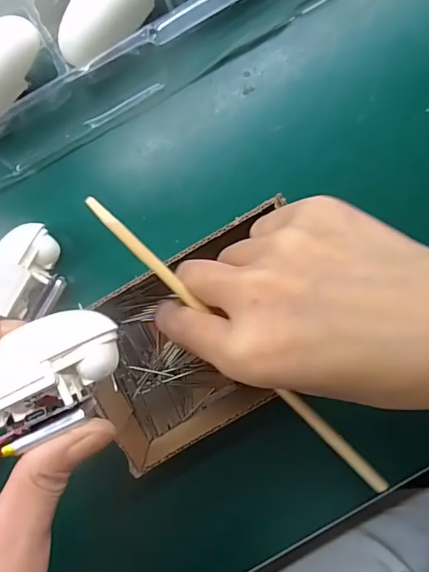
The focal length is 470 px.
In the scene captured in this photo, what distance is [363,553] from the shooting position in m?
0.34

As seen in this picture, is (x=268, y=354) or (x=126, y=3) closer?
(x=268, y=354)

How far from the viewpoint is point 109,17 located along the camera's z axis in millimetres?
214

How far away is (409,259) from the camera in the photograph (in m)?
0.17

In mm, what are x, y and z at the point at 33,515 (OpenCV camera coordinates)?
(-62, 78, 158)

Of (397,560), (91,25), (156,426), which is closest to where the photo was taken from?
(91,25)

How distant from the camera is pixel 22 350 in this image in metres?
0.16

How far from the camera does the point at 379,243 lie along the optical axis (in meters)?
0.17

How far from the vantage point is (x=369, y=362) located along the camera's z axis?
158mm

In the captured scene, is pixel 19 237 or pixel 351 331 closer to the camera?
pixel 351 331

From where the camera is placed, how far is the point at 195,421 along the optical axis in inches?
9.93

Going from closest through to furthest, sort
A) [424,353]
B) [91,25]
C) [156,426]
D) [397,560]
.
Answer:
[424,353], [91,25], [156,426], [397,560]

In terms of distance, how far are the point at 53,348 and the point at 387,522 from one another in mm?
307

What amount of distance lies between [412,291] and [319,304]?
0.03 m

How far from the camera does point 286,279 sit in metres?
0.17

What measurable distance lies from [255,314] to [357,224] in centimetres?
5.1

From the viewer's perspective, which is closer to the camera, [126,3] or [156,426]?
[126,3]

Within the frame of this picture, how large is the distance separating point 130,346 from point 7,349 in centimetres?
9.4

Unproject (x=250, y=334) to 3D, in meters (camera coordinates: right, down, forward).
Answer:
(0.012, 0.017, 0.164)

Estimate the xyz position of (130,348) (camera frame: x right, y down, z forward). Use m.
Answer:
(-0.045, 0.033, 0.249)

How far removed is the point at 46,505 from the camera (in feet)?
0.53

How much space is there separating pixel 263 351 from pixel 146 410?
109 millimetres

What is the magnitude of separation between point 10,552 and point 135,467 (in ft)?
0.24
